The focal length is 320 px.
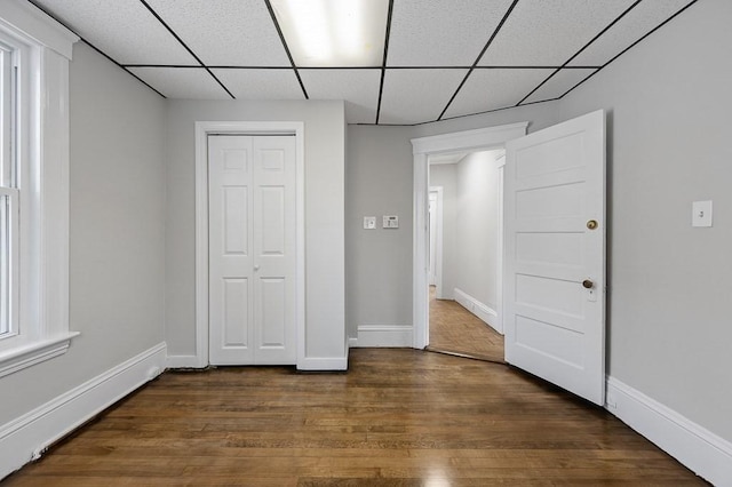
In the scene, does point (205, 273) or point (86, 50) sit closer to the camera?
point (86, 50)

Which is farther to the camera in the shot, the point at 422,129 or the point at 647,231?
the point at 422,129

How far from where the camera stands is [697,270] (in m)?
1.64

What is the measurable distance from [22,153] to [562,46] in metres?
3.12

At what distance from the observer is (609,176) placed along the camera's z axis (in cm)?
224

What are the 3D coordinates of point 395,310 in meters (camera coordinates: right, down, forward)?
(0.31, 0.72, 3.46)

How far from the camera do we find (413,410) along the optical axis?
7.11 feet

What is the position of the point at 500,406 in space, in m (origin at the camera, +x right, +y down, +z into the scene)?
(0.94, 1.14, 2.24)

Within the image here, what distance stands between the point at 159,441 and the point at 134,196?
5.55 feet

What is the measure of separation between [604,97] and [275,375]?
3.28 metres

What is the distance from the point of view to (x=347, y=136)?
3275 mm

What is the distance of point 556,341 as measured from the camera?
2484mm

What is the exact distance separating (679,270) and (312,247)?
242 cm

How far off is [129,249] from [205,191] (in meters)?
0.74

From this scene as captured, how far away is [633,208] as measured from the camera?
2.04 meters

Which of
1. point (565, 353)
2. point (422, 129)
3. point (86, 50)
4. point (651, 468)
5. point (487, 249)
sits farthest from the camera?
point (487, 249)

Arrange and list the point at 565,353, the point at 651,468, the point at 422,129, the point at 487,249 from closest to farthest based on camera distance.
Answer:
1. the point at 651,468
2. the point at 565,353
3. the point at 422,129
4. the point at 487,249

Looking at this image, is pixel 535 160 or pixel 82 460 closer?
pixel 82 460

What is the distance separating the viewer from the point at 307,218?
9.20 feet

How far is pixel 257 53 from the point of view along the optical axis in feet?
6.74

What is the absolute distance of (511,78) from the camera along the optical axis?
7.82 ft

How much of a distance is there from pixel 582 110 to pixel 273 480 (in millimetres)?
3161

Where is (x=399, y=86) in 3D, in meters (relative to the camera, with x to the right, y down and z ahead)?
(0.26, -1.22, 2.50)
